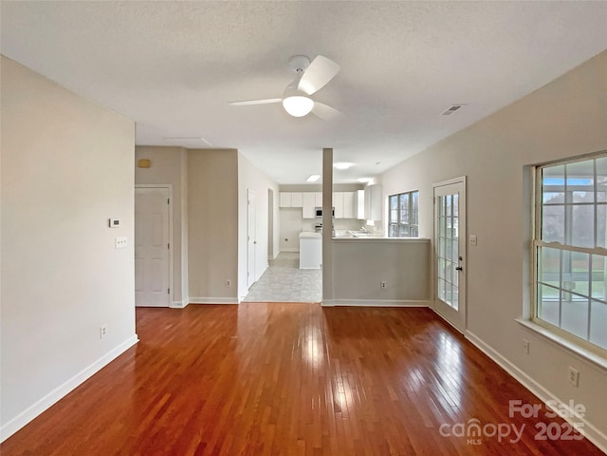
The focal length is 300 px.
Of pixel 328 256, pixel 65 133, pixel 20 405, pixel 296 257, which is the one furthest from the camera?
pixel 296 257

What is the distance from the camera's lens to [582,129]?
207cm

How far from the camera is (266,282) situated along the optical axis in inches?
256

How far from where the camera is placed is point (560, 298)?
241 centimetres

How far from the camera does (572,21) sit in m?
1.62

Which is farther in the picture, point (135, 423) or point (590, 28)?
point (135, 423)

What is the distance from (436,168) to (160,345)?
4.39m

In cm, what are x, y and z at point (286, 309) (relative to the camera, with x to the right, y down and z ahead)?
(-26, 128, 473)

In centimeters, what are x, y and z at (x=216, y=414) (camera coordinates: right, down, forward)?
(-64, 137, 220)

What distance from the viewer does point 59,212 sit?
2.43 m

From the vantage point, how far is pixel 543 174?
102 inches

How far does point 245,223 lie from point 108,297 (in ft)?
8.82

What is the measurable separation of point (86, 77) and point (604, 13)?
3344 mm

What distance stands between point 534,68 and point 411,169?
3.46m

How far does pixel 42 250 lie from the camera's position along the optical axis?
2275mm

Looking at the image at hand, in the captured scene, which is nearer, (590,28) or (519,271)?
(590,28)

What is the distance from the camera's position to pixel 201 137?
411cm

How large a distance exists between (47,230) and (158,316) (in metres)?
2.43

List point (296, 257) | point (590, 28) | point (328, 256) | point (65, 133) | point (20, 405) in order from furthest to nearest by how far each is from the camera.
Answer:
point (296, 257), point (328, 256), point (65, 133), point (20, 405), point (590, 28)

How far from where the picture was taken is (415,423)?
2.12 metres

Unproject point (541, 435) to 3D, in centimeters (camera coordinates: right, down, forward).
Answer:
(159, 139, 201)

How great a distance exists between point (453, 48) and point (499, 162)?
1559mm

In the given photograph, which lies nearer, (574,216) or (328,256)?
(574,216)
